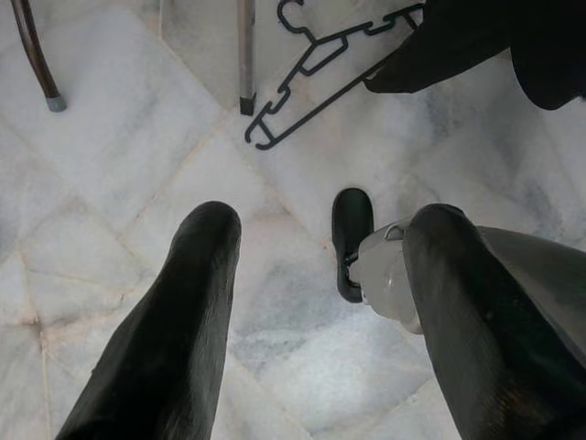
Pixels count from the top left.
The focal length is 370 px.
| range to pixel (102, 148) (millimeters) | 619 |
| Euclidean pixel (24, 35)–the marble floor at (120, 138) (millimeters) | 182 |
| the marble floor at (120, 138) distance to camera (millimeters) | 617 |
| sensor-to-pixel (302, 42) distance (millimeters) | 601 |
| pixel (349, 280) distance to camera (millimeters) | 613 |
